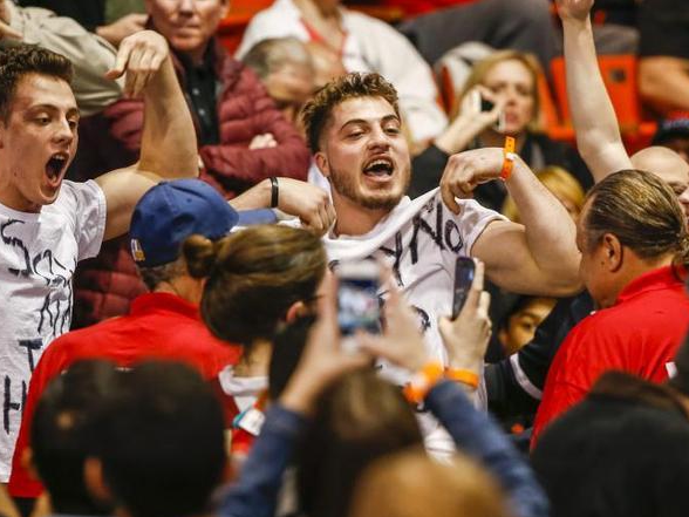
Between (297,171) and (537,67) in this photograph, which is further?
(537,67)

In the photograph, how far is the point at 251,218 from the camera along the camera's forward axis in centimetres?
972

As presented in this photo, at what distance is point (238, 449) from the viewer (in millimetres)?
7486

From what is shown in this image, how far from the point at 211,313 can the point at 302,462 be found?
1860mm

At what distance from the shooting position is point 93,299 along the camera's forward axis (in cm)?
1189

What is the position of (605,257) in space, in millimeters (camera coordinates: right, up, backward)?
(770, 3, -9722)

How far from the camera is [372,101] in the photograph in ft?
36.0

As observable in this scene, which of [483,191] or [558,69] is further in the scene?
[558,69]

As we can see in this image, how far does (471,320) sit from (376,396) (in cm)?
140

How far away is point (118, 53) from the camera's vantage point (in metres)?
10.4

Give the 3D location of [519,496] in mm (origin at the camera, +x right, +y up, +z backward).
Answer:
(331, -449, -6211)

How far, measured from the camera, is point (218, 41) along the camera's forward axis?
1322cm

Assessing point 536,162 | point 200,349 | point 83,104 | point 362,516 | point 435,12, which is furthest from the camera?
point 435,12

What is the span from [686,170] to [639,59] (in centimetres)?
501

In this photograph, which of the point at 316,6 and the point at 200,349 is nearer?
the point at 200,349

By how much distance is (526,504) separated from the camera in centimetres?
619

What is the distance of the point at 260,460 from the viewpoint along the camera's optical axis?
6193 millimetres

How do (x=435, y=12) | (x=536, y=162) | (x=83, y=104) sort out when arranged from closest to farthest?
(x=83, y=104), (x=536, y=162), (x=435, y=12)

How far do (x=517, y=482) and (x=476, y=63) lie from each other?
9.48m

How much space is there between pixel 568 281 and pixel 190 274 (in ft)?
6.47

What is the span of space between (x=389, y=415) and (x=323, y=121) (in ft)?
17.2

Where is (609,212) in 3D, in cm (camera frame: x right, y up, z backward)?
(78, 13, -963)

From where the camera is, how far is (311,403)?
6.12m
